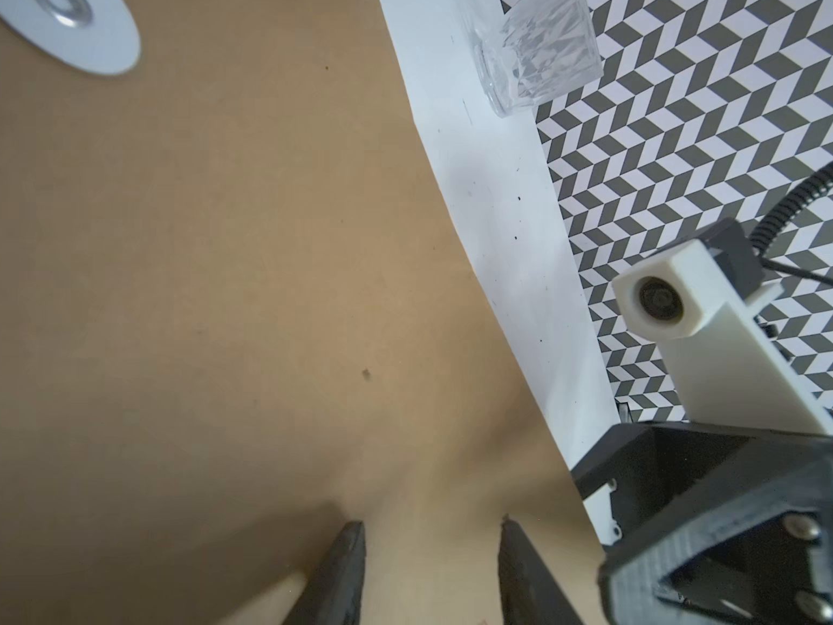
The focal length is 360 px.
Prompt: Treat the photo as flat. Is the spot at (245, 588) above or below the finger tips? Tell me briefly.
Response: The spot at (245, 588) appears below the finger tips in the photo.

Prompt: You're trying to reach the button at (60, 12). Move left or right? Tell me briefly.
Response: The button at (60, 12) is positioned to the gripper's left.

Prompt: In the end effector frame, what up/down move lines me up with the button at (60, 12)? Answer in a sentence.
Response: The up/down move of the end effector in its own frame that lines it up with the button at (60, 12) is 4.3 inches up.

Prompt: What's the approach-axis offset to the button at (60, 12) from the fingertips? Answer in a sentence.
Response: The forward distance from the fingertips along the gripper's pointing direction to the button at (60, 12) is 1.2 inches.

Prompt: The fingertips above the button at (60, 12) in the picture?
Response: No.

